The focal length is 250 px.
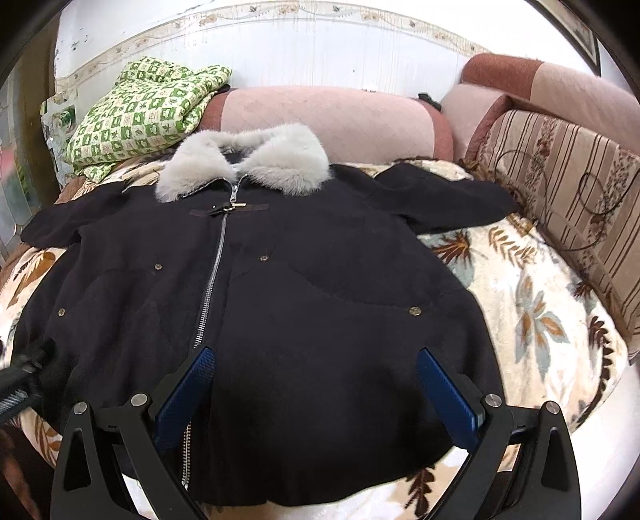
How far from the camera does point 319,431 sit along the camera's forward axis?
0.12m

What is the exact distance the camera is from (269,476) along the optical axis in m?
0.11

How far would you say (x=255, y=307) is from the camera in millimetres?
195

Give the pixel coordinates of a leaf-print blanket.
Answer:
(532, 288)

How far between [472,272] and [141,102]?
2.711 feet

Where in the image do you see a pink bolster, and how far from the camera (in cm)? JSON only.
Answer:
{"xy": [332, 116], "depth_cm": 56.8}

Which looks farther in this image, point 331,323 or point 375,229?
point 375,229

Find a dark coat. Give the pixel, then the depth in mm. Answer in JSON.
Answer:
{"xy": [304, 288], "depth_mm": 216}

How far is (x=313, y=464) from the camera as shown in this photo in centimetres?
11.2

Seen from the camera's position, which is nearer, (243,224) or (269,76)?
(243,224)

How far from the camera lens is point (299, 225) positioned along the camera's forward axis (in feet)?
1.06

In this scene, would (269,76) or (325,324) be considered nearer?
(325,324)

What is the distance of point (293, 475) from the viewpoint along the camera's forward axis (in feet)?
0.35

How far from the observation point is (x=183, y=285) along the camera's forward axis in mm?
223

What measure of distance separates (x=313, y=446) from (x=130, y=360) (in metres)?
0.15

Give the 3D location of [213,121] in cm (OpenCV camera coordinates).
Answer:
(-28.7, -43.0, 54.4)

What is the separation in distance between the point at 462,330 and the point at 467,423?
0.390 ft

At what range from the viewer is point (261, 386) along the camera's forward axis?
141 mm

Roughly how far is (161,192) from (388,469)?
19.24 inches

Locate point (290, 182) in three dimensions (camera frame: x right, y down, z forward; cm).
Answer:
(-4.3, -15.4, 38.4)
